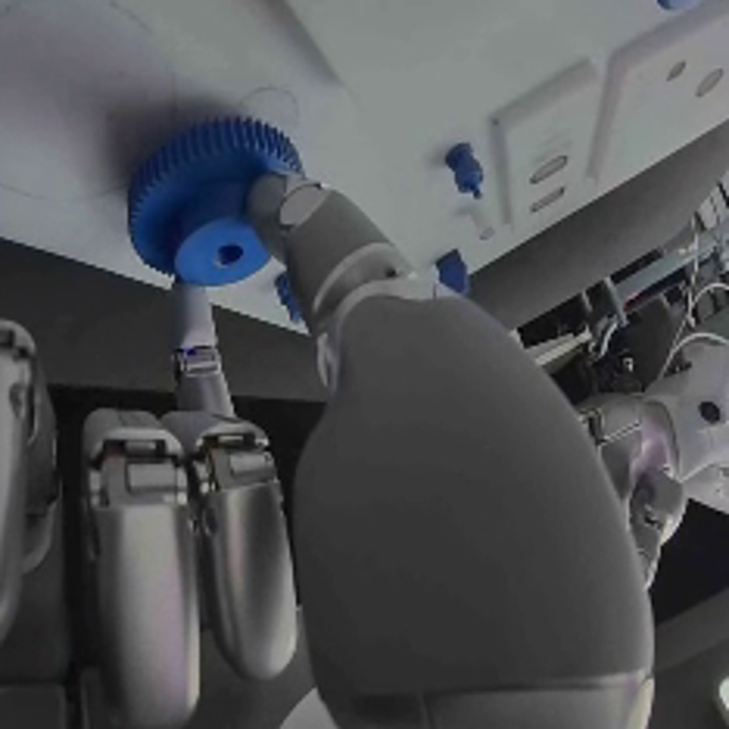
[request] Could you estimate how far the gear near [216, 194] is from the camera (centimetres)? No need to be exact.
[reply] 12 cm
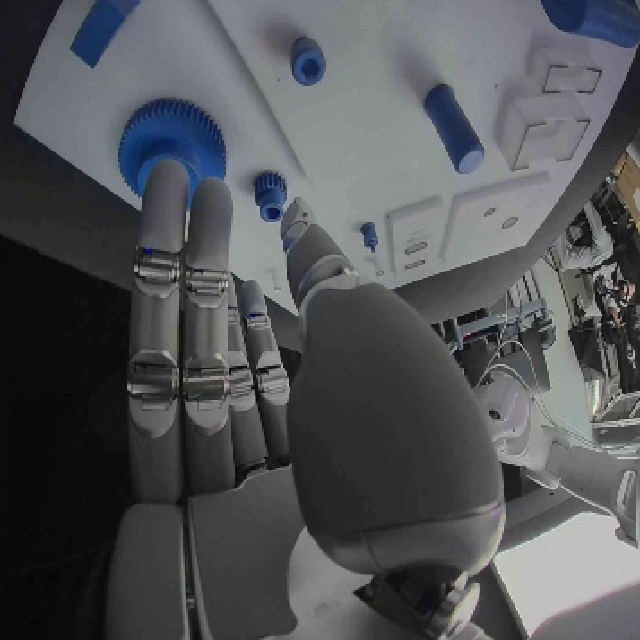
[request] Could you estimate how far the point at [513, 210] is from the camera (centimetres)? No need to be exact.
[reply] 20 cm
